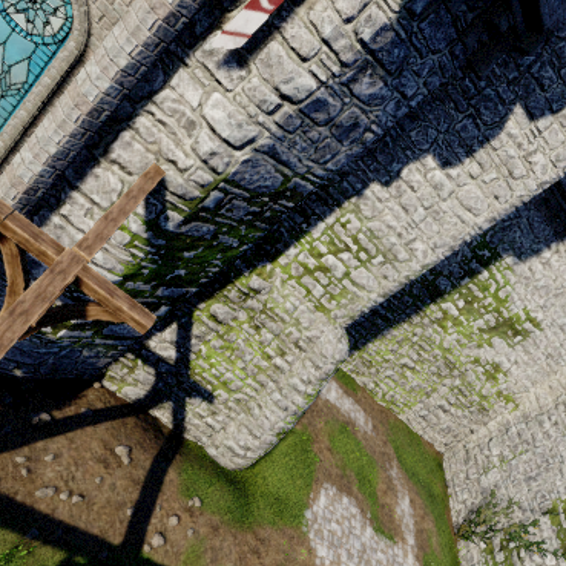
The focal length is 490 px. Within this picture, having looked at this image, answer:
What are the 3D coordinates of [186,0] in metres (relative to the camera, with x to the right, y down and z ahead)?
(-1.29, -3.90, 7.58)

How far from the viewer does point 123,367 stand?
14744mm

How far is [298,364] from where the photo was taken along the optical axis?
48.8 ft

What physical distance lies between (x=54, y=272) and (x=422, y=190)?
30.1ft

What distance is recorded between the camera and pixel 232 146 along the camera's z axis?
916cm

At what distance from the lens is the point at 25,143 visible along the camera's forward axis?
29.9ft

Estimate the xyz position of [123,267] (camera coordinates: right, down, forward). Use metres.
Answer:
(-3.23, -0.25, 10.80)

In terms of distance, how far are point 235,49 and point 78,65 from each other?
8.21ft

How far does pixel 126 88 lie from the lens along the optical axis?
8.39m

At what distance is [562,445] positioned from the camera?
22831mm

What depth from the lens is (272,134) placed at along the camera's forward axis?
912cm

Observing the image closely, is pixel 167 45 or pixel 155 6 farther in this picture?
pixel 167 45

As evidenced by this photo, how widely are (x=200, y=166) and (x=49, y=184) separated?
2596mm

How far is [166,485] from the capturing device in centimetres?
1373

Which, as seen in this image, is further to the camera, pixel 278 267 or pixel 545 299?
pixel 545 299

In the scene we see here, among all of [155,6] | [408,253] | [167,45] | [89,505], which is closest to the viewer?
[155,6]

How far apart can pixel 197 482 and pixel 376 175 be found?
33.3 ft

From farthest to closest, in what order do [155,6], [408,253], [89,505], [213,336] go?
1. [213,336]
2. [408,253]
3. [89,505]
4. [155,6]

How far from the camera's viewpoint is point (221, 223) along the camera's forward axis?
35.5 feet

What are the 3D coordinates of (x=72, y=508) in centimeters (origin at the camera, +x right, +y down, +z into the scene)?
(-480, 526, 1160)

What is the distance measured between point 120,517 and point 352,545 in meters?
9.41

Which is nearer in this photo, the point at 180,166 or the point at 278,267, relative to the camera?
the point at 180,166

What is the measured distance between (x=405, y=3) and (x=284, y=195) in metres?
4.33
